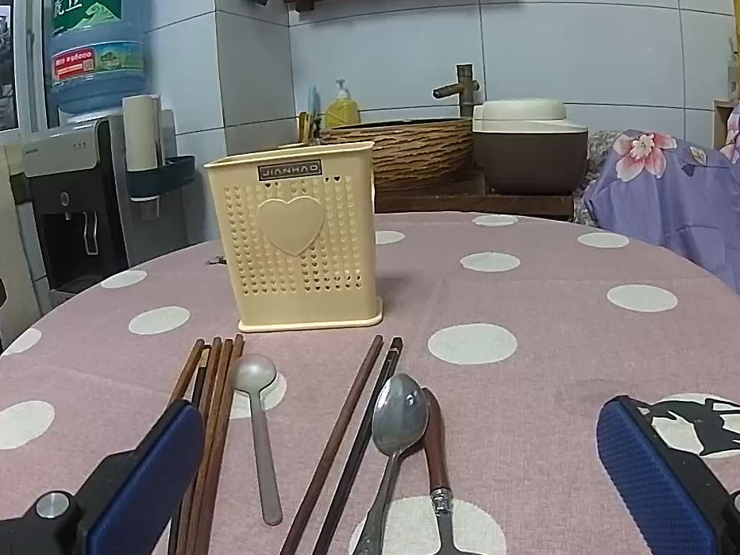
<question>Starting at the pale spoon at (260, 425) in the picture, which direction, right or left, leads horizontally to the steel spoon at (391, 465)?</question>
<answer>Right</answer>
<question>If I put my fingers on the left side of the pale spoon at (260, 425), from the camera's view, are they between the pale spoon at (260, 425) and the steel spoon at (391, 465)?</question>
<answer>No</answer>
